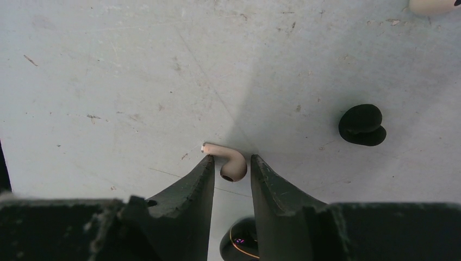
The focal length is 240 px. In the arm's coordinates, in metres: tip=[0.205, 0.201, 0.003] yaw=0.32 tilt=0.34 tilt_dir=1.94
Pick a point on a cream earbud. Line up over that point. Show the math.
Cream earbud: at (232, 169)
Where the gripper would land: (231, 158)
Error right in the image: about 0.001 m
Error up in the image: about -0.003 m
Image right, in the arm's axes = (cos(yaw), sin(yaw)) = (cos(0.32), sin(0.32)) = (0.949, 0.315)
Image up, in the arm's axes = (-sin(yaw), cos(yaw)) = (-0.315, 0.949)
Move = error right * image right + error up * image up = 0.001 * (0.949, 0.315) + (-0.003) * (-0.315, 0.949) = (0.002, -0.003) m
Target = tip + move = (0.205, 0.201) + (0.002, -0.003) = (0.207, 0.198) m
Distance to move = sqrt(0.002^2 + (-0.003)^2) = 0.004 m
Lined up already (within 0.02 m)? 0.004 < 0.02, so yes
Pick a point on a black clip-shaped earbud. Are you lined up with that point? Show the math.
Black clip-shaped earbud: at (362, 131)
Where the gripper would land: (231, 158)
Error right in the image: about 0.073 m
Error up in the image: about 0.024 m
Image right, in the arm's axes = (cos(yaw), sin(yaw)) = (cos(0.32), sin(0.32)) = (0.949, 0.315)
Image up, in the arm's axes = (-sin(yaw), cos(yaw)) = (-0.315, 0.949)
Move = error right * image right + error up * image up = 0.073 * (0.949, 0.315) + 0.024 * (-0.315, 0.949) = (0.062, 0.046) m
Target = tip + move = (0.205, 0.201) + (0.062, 0.046) = (0.267, 0.247) m
Distance to move = sqrt(0.062^2 + 0.046^2) = 0.077 m
Lined up (within 0.02 m)? 0.077 >= 0.02, so no
